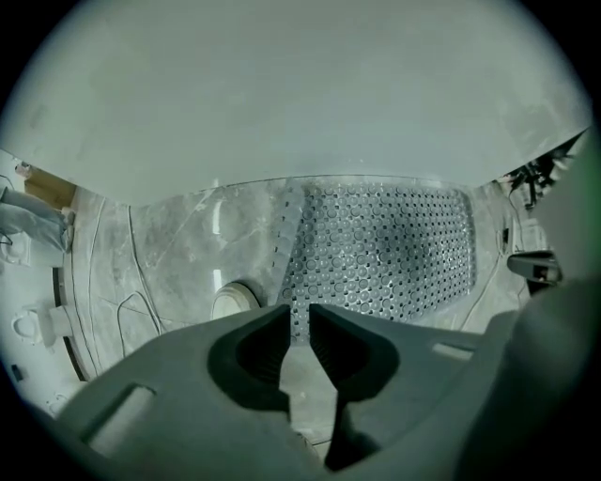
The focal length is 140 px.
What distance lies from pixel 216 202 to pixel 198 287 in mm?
220

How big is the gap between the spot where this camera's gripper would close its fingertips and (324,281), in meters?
0.19

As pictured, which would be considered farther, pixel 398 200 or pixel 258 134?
pixel 398 200

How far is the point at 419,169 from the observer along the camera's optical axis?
0.30 meters

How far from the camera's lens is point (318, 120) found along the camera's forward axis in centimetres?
18.2

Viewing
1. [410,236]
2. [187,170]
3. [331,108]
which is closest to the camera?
[331,108]

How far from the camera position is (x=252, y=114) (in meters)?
0.16

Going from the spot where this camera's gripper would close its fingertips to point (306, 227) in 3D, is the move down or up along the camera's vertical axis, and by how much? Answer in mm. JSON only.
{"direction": "up", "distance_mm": 74}

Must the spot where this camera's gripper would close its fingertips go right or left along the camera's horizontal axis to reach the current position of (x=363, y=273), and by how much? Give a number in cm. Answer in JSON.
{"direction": "right", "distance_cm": 13.4}

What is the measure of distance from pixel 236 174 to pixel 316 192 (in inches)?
7.64

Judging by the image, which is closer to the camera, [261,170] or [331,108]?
[331,108]

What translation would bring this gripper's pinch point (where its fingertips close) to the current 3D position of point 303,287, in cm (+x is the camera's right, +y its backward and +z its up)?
(-0.1, -18.2, -5.4)

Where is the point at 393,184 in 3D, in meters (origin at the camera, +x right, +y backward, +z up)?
(0.253, -0.332, 0.143)

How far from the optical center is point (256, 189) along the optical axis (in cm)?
33.3

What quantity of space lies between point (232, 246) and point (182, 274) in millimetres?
166

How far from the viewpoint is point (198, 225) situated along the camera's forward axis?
1.049ft

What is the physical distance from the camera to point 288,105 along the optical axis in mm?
154

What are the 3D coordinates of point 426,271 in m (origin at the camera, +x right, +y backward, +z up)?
(0.335, -0.298, -0.092)

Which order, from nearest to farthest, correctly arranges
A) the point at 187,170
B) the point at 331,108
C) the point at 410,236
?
the point at 331,108
the point at 187,170
the point at 410,236

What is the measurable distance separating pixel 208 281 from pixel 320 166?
0.38 meters

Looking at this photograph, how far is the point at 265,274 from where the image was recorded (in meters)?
0.30

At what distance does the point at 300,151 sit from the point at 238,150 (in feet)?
0.38

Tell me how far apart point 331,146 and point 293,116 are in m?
0.10

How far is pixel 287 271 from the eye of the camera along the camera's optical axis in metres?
0.29

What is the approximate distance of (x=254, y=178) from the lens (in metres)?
0.33

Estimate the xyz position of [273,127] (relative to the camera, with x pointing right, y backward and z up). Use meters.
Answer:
(-0.042, -0.189, 0.173)
